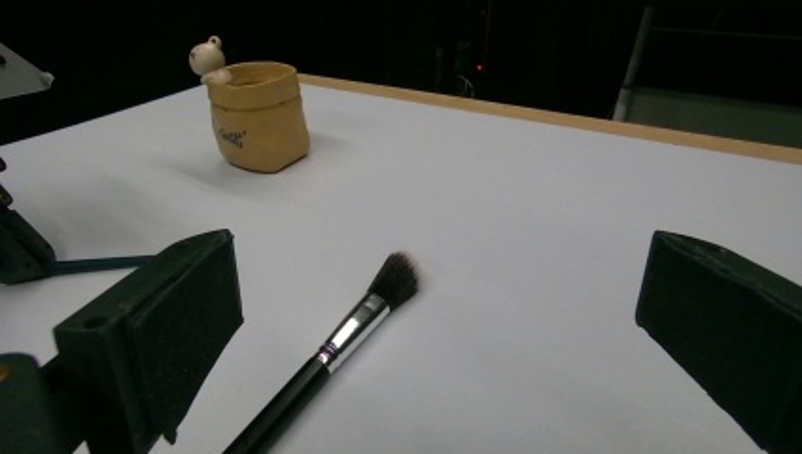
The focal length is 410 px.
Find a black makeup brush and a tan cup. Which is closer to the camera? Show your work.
Black makeup brush: at (366, 314), depth ≈ 20.2 cm
Tan cup: at (258, 118), depth ≈ 33.0 cm
Depths: 20.2 < 33.0
Closer: black makeup brush
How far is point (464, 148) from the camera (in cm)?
38.2
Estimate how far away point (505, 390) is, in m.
0.18
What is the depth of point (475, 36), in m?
1.96
